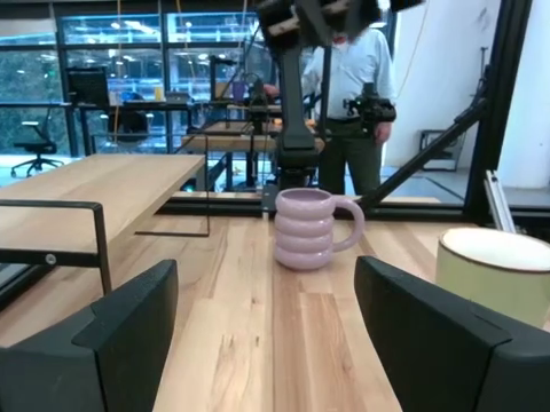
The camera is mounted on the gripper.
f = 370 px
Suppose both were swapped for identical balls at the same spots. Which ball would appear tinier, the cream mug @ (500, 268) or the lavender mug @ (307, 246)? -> The lavender mug.
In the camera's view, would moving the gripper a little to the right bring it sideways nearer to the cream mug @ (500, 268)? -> Yes.
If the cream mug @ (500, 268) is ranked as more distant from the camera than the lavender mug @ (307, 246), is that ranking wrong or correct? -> Wrong.
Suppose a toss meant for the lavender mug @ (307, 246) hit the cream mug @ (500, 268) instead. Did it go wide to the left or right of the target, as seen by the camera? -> Right.
